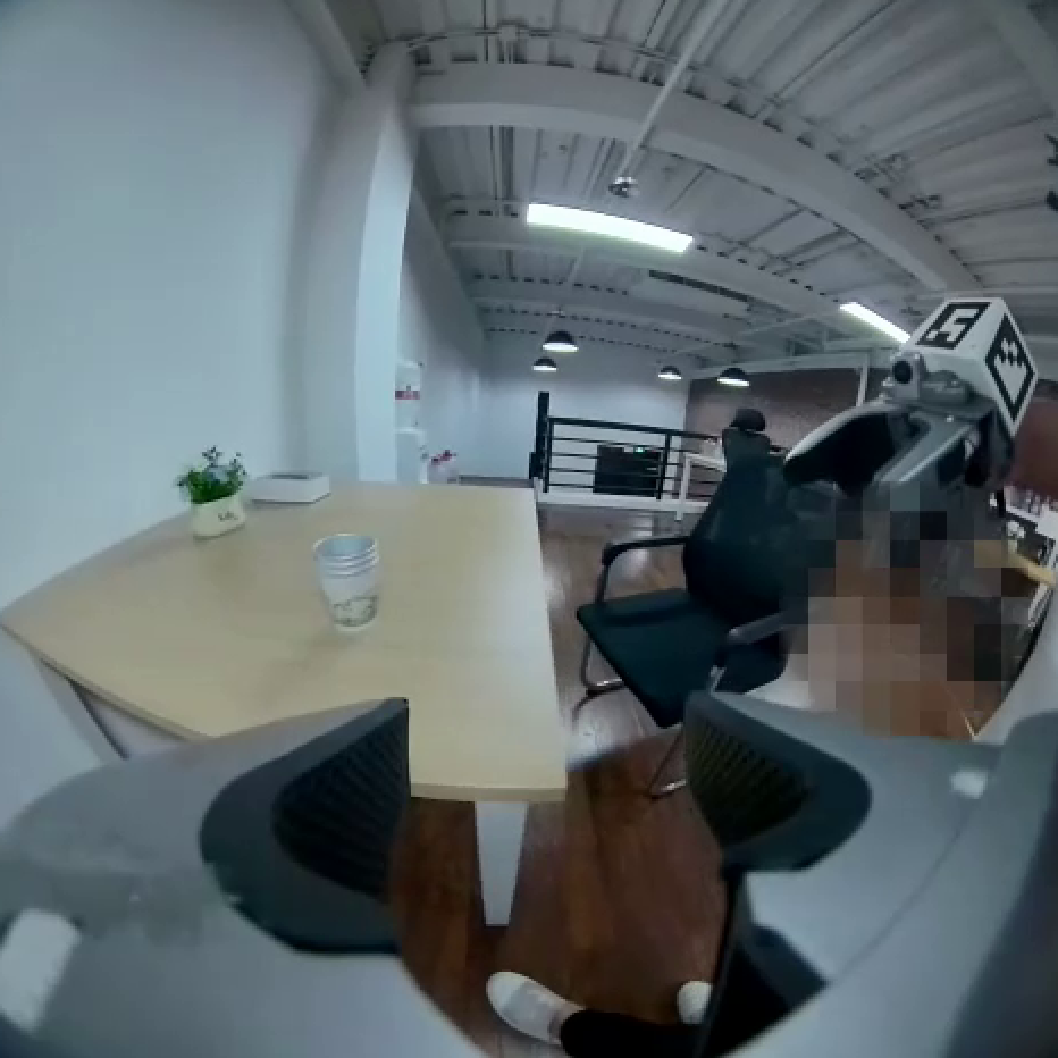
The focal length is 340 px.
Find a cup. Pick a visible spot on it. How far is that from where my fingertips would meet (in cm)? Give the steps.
Where the fingertips would meet: pixel (557, 677), depth ≈ 11.0 cm
Cup: pixel (343, 559), depth ≈ 36.4 cm
Ahead = object depth − fingertip depth = 36.4 − 11.0 = 25.4 cm
Right of the fingertips ≈ -22.7 cm
Down from the fingertips ≈ -0.8 cm
Straight-line distance = √(ahead² + right² + down²) = √(25.4² + (-22.7)² + (-0.8)²) = 34.1 cm
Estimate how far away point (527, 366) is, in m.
4.942
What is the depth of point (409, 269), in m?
2.237
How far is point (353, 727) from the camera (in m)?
0.078
